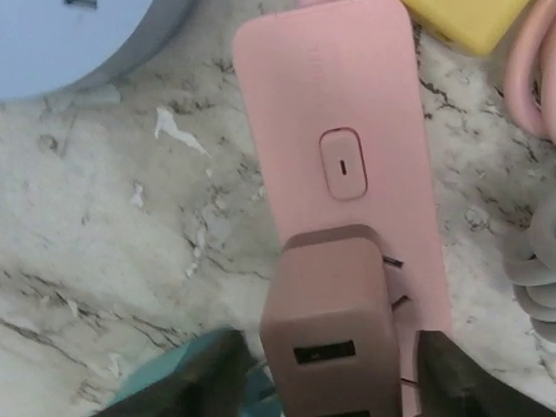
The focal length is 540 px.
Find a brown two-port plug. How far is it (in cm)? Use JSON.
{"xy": [333, 347], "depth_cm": 11.0}
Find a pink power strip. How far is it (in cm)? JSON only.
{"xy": [342, 120], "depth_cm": 13.5}
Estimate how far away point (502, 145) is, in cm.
16.5
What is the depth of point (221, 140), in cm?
16.5
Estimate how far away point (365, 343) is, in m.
0.110
